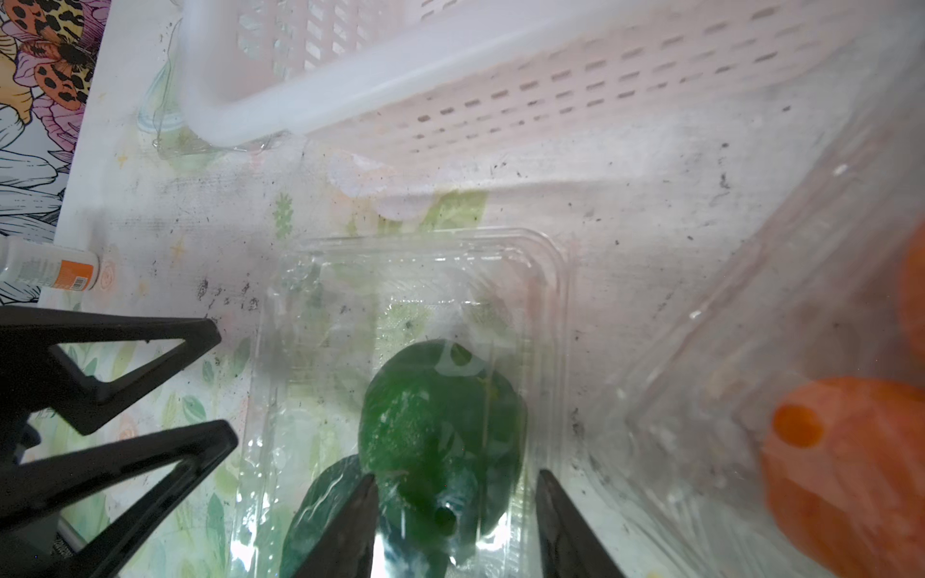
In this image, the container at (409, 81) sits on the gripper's left.
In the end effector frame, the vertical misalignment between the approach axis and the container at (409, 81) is 9.8cm up.
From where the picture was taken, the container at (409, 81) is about 9.0cm away.
